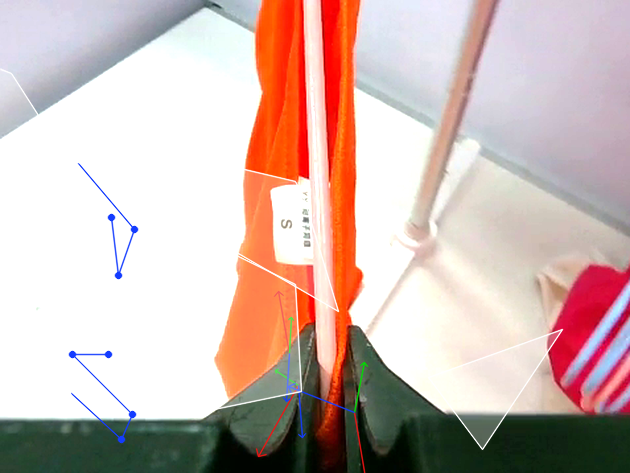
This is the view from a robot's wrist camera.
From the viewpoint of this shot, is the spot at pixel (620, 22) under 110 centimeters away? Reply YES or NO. YES
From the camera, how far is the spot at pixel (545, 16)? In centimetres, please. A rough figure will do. 61 centimeters
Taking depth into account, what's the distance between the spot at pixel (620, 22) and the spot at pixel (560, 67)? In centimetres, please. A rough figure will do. 8 centimeters
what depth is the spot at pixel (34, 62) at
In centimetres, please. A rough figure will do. 82 centimeters
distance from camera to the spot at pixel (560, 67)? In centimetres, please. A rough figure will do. 63 centimeters
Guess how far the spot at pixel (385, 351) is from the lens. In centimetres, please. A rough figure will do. 60 centimeters
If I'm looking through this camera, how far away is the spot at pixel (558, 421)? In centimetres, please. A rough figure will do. 3 centimeters
